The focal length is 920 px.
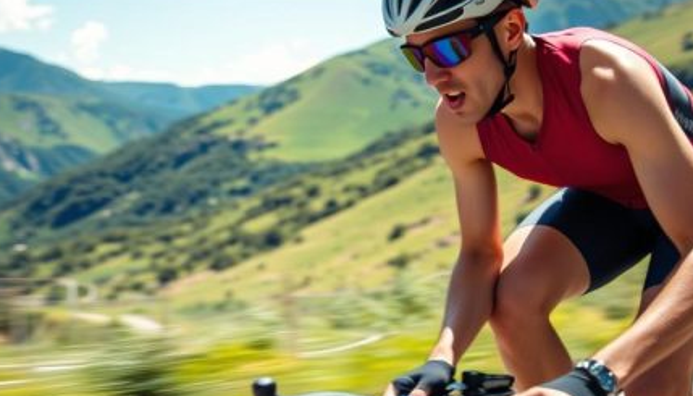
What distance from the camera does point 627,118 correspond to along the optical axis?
201cm

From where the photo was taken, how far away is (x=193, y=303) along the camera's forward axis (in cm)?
977

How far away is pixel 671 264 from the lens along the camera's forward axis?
2281 mm

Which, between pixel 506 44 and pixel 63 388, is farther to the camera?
pixel 63 388

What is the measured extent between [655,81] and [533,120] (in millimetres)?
326

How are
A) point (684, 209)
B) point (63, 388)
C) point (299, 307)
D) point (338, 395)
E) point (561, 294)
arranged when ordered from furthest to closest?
1. point (299, 307)
2. point (63, 388)
3. point (561, 294)
4. point (684, 209)
5. point (338, 395)

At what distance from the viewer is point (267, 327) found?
26.8 feet

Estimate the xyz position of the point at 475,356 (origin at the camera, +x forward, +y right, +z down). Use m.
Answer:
(7.52, 1.06, 1.30)

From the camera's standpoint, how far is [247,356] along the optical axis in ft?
22.2

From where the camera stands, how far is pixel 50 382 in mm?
5265

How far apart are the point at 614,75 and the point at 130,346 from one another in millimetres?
4829

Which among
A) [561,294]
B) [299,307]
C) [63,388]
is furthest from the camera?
[299,307]

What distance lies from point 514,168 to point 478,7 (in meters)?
0.60

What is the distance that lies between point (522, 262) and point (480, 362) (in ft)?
17.0

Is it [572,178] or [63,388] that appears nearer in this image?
[572,178]

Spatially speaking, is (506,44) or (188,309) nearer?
(506,44)

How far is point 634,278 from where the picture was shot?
13.4m

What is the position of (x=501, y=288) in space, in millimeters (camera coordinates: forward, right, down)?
(2288, 386, 226)

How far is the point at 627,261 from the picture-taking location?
8.59ft

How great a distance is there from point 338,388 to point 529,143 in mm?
4094

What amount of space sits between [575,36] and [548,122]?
0.75 ft

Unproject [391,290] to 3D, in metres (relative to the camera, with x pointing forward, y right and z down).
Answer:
(10.46, 0.51, 1.05)

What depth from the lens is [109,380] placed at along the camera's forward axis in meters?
5.49
